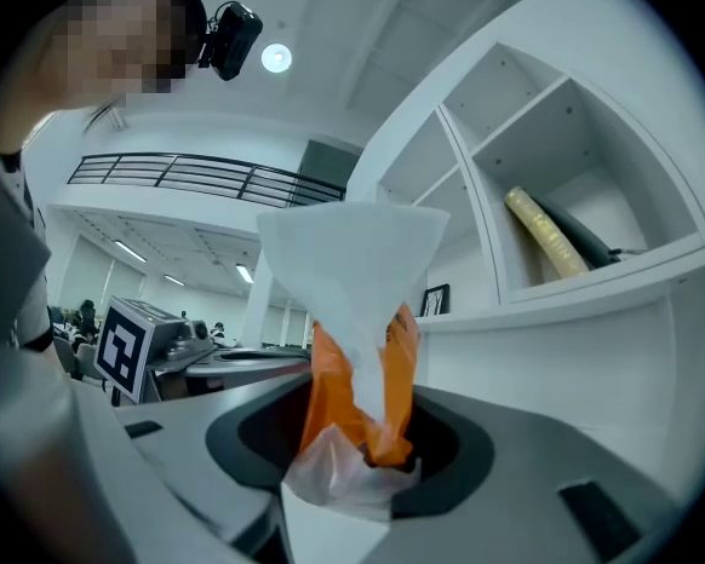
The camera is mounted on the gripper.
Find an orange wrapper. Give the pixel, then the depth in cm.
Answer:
[345, 390], 7.4 cm
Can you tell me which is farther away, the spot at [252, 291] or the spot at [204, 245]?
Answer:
The spot at [204, 245].
